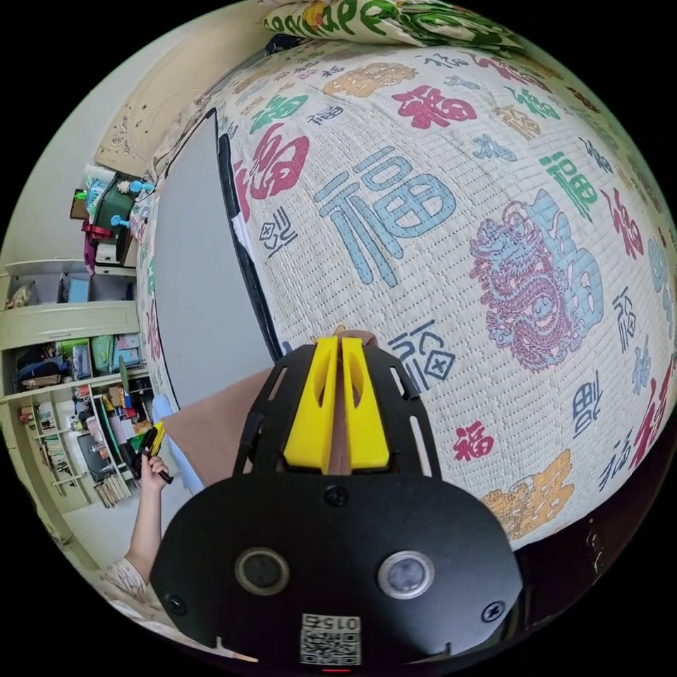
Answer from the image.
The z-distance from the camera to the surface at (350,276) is 11.0 inches.
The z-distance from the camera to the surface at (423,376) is 10.1 inches.
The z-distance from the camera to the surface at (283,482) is 1.9 inches.
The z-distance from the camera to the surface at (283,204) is 12.4 inches.
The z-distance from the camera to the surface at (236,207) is 14.2 inches.
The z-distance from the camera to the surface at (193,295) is 17.8 inches.
